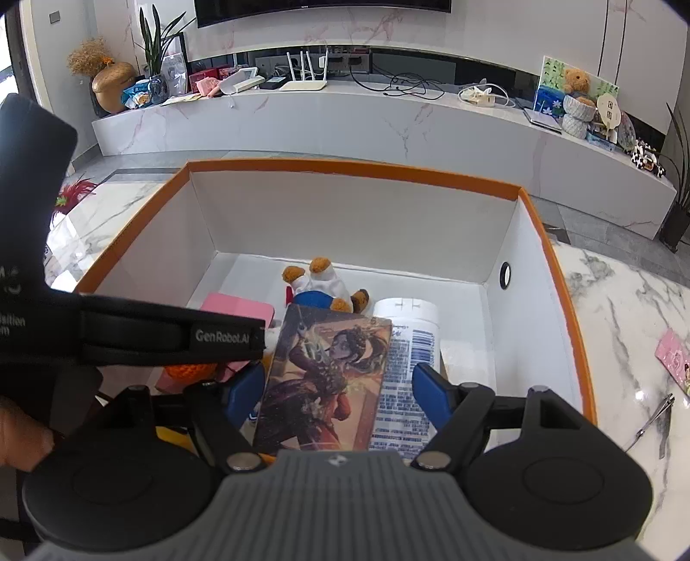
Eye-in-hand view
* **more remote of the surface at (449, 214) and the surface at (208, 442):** the surface at (449, 214)
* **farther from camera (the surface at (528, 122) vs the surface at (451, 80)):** the surface at (451, 80)
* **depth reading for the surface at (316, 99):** 984 millimetres
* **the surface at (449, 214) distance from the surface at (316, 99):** 982 millimetres
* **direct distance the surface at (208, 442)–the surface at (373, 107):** 1144 millimetres
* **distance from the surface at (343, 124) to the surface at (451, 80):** 512 millimetres
